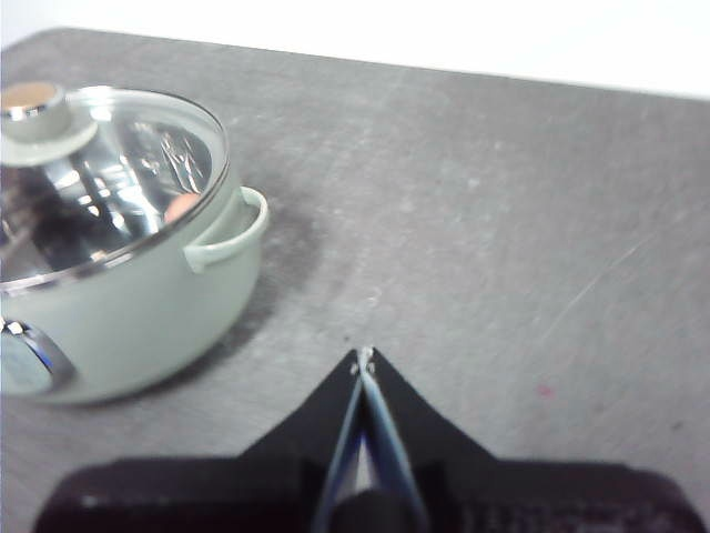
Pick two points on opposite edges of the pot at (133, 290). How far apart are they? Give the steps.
True size ≈ 24.8 cm
Edge pixels: (135, 90), (135, 391)
Size in the image = 391 - 90 = 301 px
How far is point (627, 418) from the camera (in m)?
0.360
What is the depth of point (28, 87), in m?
0.325
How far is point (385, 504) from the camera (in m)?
0.092
